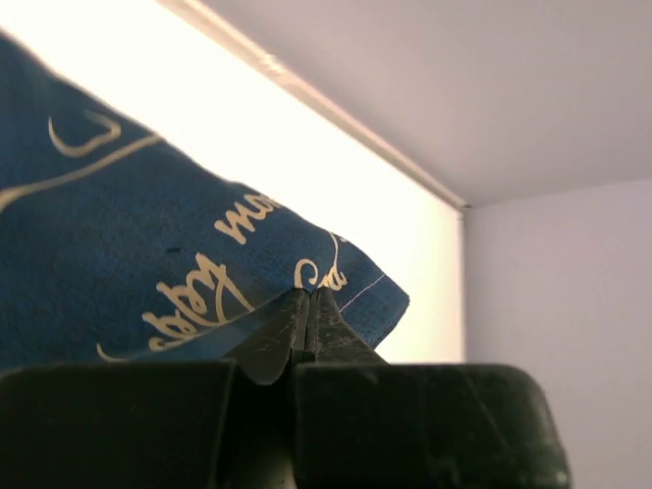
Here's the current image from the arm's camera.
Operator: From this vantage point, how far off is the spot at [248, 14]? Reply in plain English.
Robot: It's roughly 0.376 m from the lens.
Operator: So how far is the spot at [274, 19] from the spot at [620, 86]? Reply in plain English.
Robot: Approximately 0.383 m.
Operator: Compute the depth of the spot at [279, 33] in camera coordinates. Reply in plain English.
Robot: I'd estimate 0.396 m.
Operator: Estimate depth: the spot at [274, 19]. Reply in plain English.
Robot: I'd say 0.381 m.
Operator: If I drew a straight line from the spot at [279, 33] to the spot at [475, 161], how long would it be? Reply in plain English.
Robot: They're about 0.372 m apart.
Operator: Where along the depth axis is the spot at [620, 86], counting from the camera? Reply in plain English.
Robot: Roughly 0.438 m from the viewpoint.
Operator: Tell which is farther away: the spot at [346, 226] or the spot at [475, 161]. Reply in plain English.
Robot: Looks like the spot at [475, 161].
